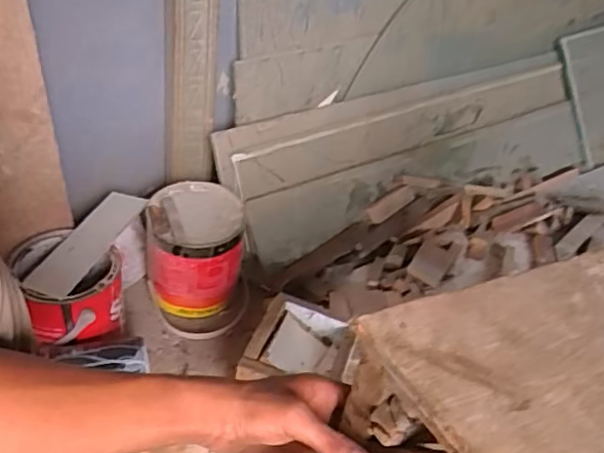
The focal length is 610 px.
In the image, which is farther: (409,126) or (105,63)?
(409,126)

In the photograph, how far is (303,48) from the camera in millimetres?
1068

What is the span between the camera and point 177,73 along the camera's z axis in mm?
950

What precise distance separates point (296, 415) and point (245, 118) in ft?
2.27

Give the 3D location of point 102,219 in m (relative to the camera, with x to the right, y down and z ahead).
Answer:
(-0.291, -0.010, 0.855)

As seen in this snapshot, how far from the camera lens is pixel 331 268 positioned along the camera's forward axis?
1038 mm

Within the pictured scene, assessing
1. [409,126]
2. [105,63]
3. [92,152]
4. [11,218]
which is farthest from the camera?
[409,126]

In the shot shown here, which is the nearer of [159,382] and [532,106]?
[159,382]

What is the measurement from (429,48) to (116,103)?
2.009 feet

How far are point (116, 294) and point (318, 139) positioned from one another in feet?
1.57

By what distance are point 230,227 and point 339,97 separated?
1.169 feet

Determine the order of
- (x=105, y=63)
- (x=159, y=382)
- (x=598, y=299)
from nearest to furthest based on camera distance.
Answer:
(x=159, y=382) < (x=598, y=299) < (x=105, y=63)

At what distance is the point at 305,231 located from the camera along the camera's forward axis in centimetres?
105.2

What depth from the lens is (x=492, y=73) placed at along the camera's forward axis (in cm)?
136.1

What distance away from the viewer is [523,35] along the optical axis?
140.6 cm

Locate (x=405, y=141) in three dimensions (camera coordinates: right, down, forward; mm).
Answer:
(186, -156, 1209)

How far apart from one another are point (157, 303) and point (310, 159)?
366 millimetres

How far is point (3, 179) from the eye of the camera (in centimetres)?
77.3

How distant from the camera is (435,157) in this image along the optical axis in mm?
1252

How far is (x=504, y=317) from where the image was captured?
1.354ft

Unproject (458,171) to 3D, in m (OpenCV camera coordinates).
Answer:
(0.299, -0.105, 1.283)

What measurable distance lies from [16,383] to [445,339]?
25.6cm

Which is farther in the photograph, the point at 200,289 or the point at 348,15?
the point at 348,15
